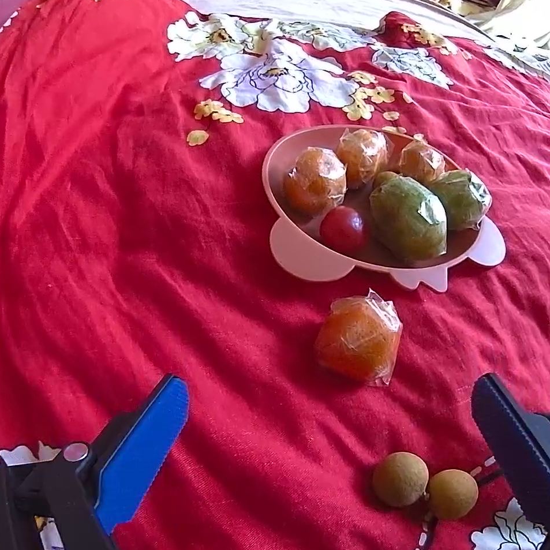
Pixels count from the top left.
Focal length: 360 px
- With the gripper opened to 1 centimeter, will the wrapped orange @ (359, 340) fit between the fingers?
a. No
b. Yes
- a
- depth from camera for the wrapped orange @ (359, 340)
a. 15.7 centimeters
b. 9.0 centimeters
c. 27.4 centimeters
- a
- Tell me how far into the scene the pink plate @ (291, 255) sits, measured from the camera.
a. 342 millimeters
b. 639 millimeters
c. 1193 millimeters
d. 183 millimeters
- d
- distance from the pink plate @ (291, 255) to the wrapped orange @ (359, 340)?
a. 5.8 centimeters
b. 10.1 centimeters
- a
